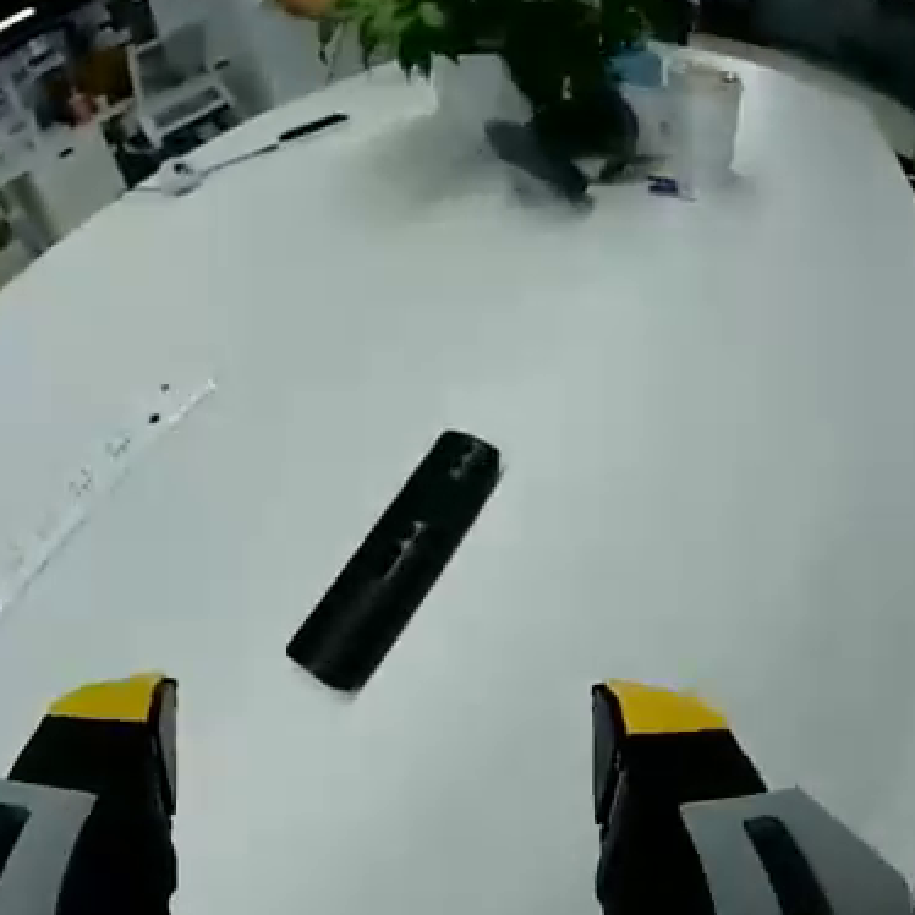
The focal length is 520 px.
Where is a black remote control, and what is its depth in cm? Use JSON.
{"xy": [395, 556], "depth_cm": 25.1}
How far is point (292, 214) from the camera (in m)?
0.532
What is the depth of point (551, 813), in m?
0.168
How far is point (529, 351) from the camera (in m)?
0.334
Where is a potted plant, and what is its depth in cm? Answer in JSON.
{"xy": [527, 6], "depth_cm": 36.1}
